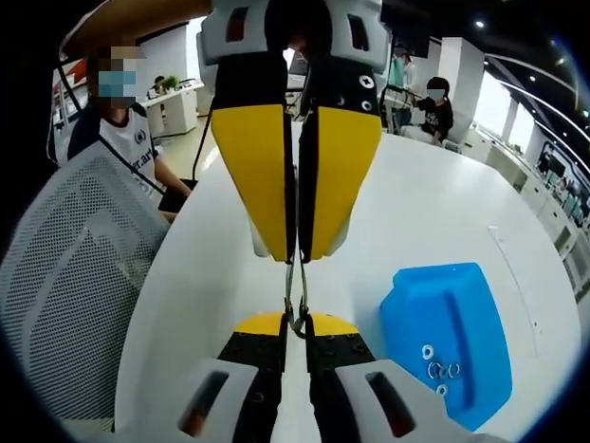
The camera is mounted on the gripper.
[request] what is distance of the spot at column 439, row 173 to the camera
Use inches. Leave out the unit.
[reply] 16.2
[request] Pick the farther one: the spot at column 204, row 260 or the spot at column 193, row 145.
[reply] spot at column 193, row 145
[request] Give me the range from the camera to the spot at column 258, row 339. Use inches. Leave out the unit.
[reply] 2.9
[request] Which of these two is further from the camera: the spot at column 162, row 82, the spot at column 232, row 253?
[reply] spot at column 162, row 82
[request] what is distance between the spot at column 439, row 173 and the spot at column 162, row 82
Use inches. Leave out the unit.
[reply] 153.9
[request] How much is the distance from the spot at column 193, row 145 to the spot at column 204, row 260? Use inches. Leave out the unit.
[reply] 102.9
[request] How far does the spot at column 202, row 106 lie from the point of view of this shot? Use inches. Leave out the unit.
[reply] 123.6
